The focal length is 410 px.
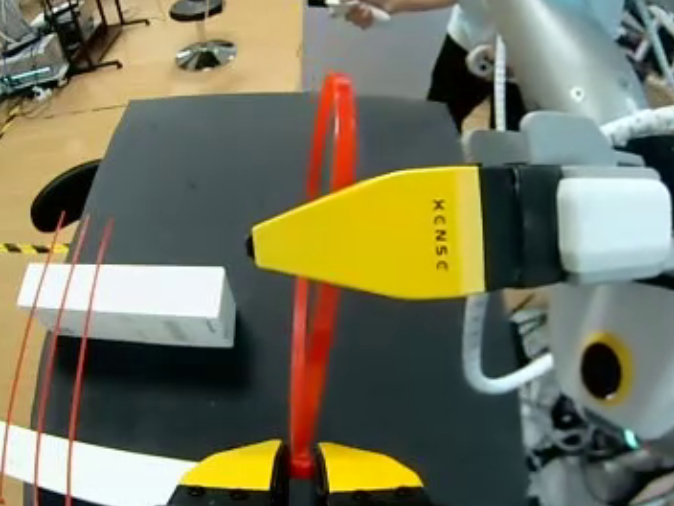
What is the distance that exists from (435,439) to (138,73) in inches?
96.01

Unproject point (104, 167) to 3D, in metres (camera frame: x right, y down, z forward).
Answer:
(-0.430, -0.164, 0.657)

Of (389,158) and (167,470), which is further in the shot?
(389,158)

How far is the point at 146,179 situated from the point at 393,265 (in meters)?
0.676

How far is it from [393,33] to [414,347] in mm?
1520

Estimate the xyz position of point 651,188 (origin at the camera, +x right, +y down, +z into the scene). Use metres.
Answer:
(0.073, -0.016, 0.072)

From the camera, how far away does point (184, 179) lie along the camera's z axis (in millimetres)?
652

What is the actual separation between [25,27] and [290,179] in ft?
8.831

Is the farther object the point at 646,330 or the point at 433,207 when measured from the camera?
the point at 646,330

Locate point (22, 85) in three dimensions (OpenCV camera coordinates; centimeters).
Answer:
(-199.2, -112.1, 186.2)

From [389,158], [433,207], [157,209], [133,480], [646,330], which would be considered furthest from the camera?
[389,158]

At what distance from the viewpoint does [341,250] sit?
0.271 feet

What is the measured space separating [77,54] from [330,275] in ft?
9.648

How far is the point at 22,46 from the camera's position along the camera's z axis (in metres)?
1.735

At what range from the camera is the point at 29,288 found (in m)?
0.407

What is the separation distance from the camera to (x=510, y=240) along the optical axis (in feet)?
0.260

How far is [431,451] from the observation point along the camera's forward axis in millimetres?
461

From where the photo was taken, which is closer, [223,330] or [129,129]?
[223,330]

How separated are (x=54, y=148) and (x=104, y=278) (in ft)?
6.105

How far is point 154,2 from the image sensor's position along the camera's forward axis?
2.599 m

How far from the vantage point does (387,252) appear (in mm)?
81

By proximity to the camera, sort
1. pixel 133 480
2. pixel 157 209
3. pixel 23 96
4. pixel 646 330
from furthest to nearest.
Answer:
pixel 23 96, pixel 157 209, pixel 133 480, pixel 646 330

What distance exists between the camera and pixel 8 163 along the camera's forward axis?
1653 millimetres
